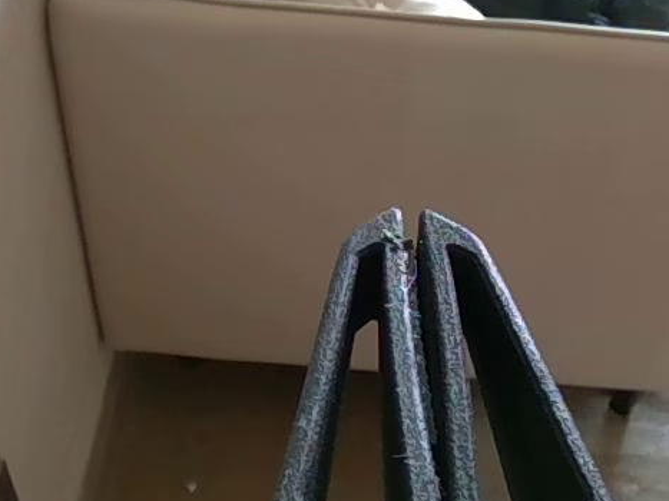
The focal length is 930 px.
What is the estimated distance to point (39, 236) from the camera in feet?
3.006

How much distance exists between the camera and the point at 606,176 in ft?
3.231

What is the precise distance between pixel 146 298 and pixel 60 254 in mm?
174

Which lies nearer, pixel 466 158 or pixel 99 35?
pixel 99 35

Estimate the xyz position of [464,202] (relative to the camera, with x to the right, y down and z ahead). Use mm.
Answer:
(139, -50, 1015)

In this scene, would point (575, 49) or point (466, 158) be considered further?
point (466, 158)

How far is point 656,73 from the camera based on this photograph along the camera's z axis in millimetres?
893

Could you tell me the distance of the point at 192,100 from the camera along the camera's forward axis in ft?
3.069

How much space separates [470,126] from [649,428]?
675mm

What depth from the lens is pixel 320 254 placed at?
108.0cm

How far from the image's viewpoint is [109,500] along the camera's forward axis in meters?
1.242

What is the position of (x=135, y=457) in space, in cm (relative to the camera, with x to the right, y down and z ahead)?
(-27.9, 28.9, 129.0)

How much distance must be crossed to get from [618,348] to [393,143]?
1.458 feet

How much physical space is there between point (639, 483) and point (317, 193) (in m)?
0.667

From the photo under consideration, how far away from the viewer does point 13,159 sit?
81.7 centimetres

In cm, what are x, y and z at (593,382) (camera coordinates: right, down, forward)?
(34.4, 17.8, 124.4)

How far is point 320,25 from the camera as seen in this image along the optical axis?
2.878 ft

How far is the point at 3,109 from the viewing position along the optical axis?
78.3 cm

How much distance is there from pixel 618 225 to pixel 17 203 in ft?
2.059

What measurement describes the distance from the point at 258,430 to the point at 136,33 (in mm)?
651
